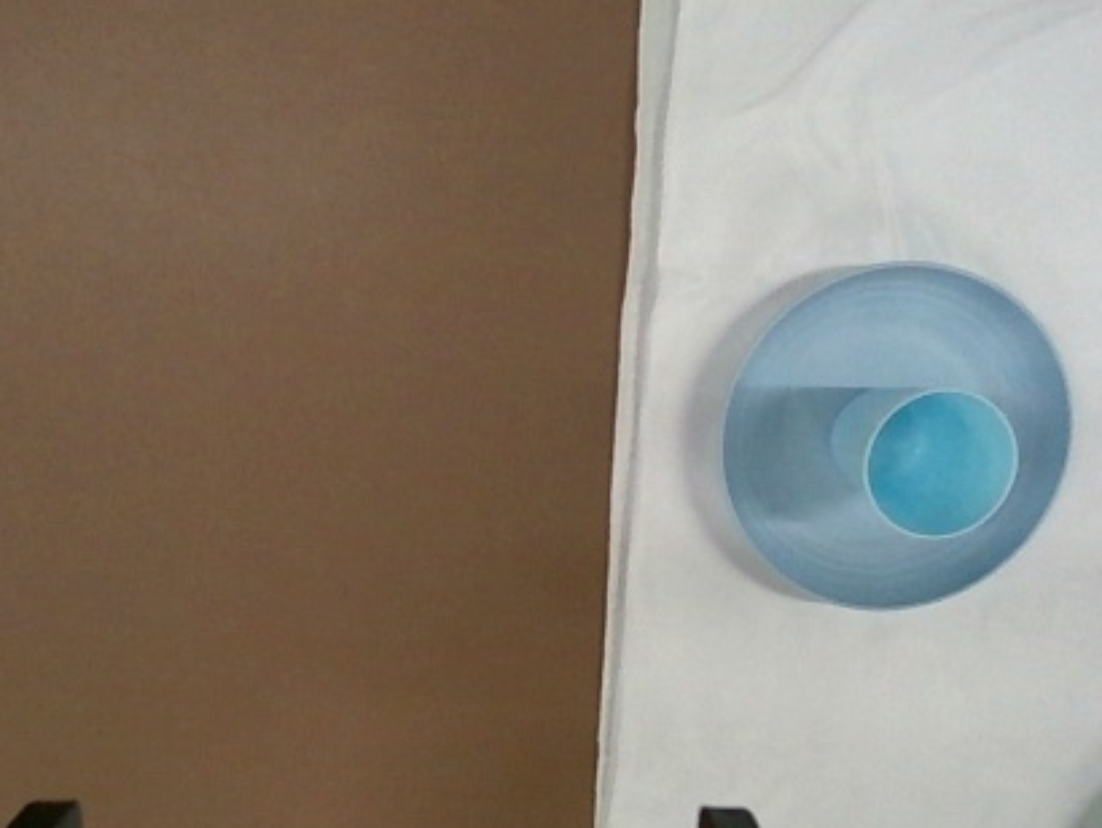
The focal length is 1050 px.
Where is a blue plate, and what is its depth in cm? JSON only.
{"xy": [891, 326], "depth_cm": 58.5}
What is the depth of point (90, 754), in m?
0.64
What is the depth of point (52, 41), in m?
0.57
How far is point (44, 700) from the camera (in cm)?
63.5
